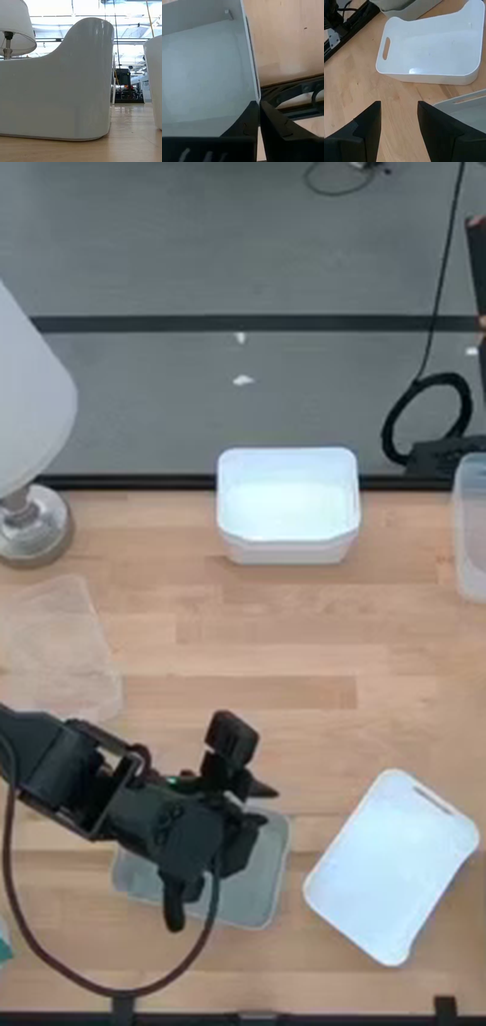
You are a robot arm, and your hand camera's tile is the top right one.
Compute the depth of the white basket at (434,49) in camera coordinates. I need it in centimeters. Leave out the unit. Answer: 34.5
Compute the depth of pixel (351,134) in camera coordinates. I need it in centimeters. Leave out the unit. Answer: 5.7
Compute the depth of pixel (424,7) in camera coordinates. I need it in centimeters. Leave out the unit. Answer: 37.0
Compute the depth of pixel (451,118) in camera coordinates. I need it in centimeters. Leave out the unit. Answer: 7.8
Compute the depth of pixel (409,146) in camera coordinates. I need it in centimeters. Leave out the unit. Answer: 30.8
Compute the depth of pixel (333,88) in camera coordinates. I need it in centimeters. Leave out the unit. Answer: 47.5
